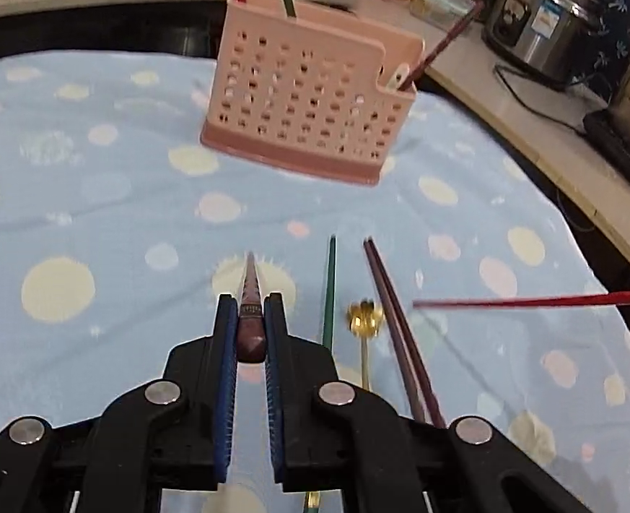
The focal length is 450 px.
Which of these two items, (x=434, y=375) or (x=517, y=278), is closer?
(x=434, y=375)

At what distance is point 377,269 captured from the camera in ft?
1.213

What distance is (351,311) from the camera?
32.8 centimetres

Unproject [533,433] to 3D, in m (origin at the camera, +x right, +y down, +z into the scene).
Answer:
(0.178, 0.146, 0.307)

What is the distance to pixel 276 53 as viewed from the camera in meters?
0.342

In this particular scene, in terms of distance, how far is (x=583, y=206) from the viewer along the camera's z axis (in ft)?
1.784

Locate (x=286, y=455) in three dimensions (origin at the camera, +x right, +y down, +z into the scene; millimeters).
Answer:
(-4, 34, 69)

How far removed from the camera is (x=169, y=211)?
342 millimetres

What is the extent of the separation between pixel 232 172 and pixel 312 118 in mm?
88

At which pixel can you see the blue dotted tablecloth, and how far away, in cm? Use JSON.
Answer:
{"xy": [76, 228], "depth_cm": 29.9}

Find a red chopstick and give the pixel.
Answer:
(538, 300)

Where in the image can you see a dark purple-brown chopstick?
[251, 300]

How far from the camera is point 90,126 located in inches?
14.80

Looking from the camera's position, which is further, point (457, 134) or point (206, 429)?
point (457, 134)

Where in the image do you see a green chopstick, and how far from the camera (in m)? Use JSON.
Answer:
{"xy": [329, 293], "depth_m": 0.339}

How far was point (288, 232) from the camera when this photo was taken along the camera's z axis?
37.0cm

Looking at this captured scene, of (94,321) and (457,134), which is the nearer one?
(94,321)

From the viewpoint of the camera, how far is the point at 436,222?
1.450 feet

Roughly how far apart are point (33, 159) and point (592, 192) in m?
0.702

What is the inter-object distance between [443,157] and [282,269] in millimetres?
295

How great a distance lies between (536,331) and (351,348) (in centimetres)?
19.8

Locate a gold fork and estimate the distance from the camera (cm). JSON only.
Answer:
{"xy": [366, 322], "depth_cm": 32.4}
